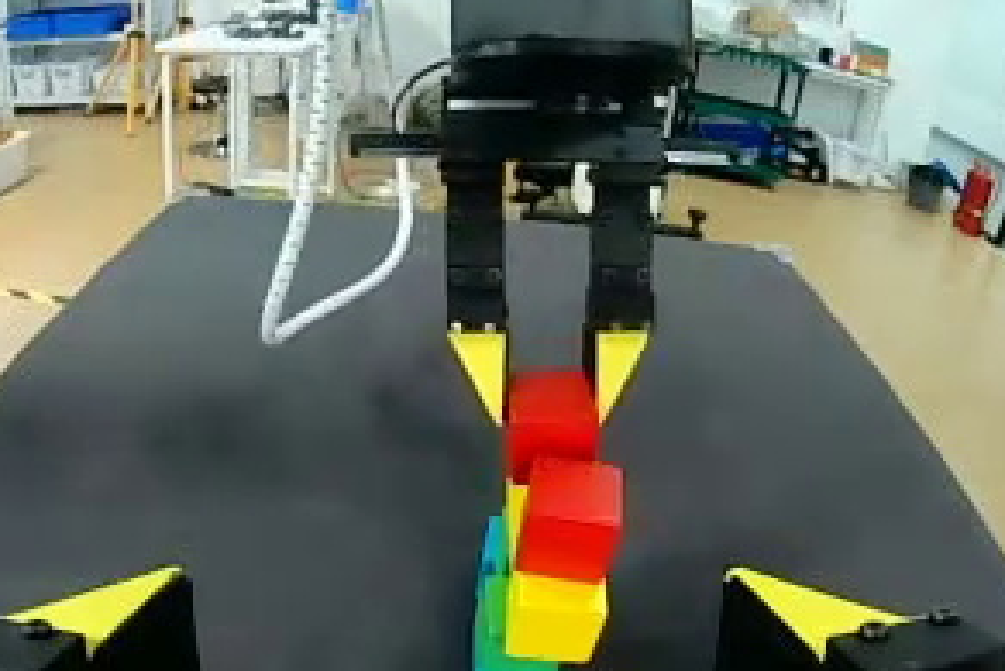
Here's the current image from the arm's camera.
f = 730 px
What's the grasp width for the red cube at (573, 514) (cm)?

3.1 cm.

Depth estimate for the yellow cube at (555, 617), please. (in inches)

8.9 in.

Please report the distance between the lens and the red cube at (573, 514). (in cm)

22.1 cm.

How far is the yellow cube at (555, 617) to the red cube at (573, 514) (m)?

0.038 m.

